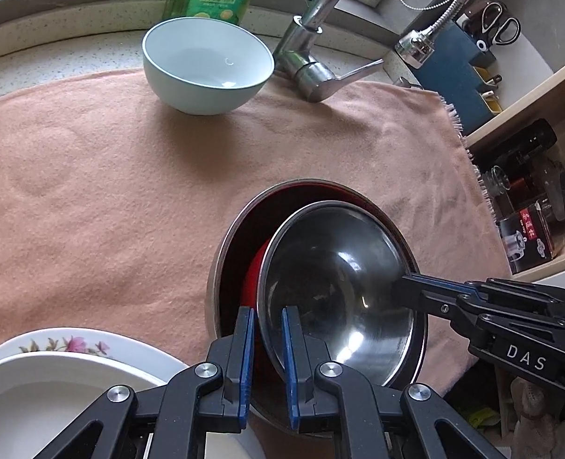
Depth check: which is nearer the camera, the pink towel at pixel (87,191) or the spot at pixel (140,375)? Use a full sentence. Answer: Of the pink towel at pixel (87,191) and the spot at pixel (140,375), the lower depth value goes to the spot at pixel (140,375).
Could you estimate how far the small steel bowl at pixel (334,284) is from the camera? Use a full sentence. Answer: The camera is separated from the small steel bowl at pixel (334,284) by 0.177 m.
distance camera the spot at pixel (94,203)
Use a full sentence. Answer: Measured from the camera, the spot at pixel (94,203) is 0.160 m away.
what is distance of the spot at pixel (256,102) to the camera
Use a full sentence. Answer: The camera sees the spot at pixel (256,102) at a depth of 0.259 m.
